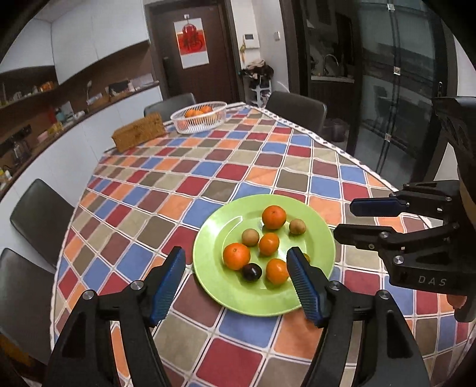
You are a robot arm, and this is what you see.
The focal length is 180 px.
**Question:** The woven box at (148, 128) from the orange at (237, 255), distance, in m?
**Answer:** 0.746 m

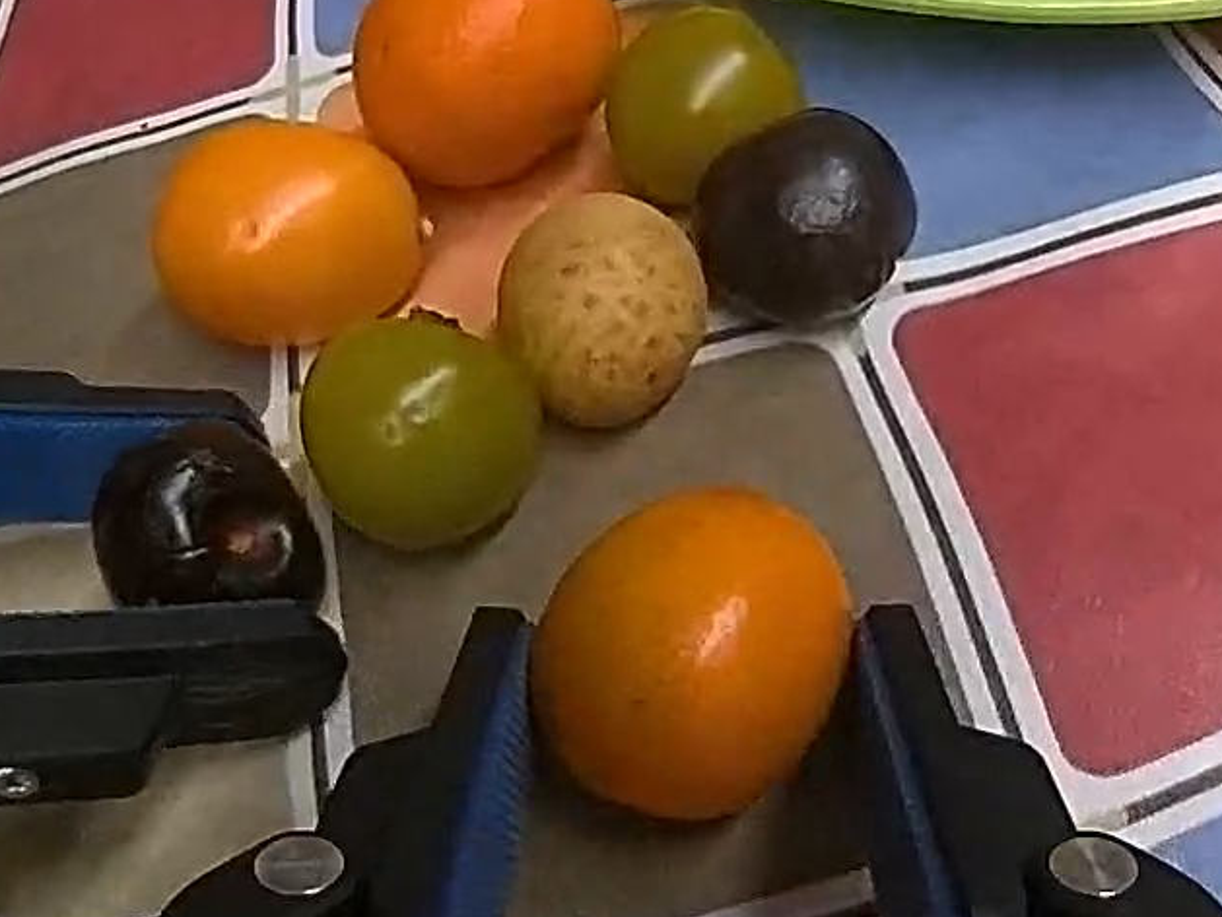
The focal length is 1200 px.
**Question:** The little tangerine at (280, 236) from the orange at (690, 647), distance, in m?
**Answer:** 0.078 m

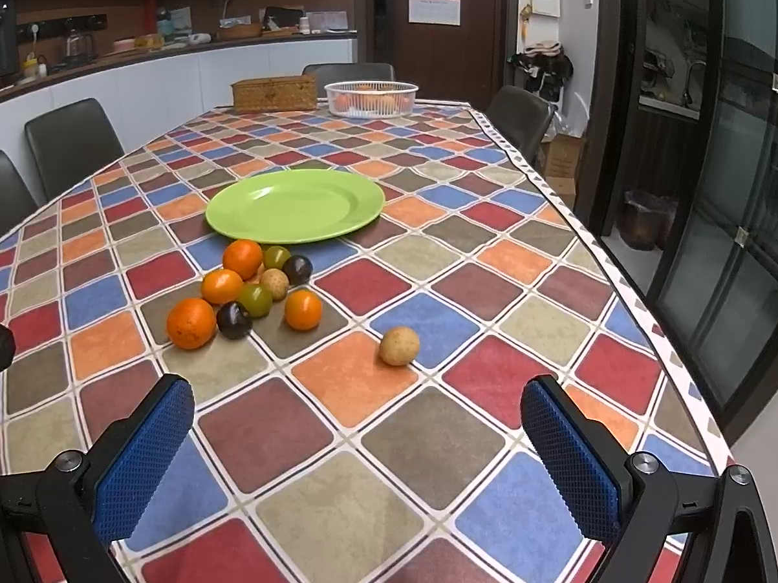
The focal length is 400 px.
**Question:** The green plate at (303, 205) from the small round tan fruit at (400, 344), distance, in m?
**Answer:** 0.284 m

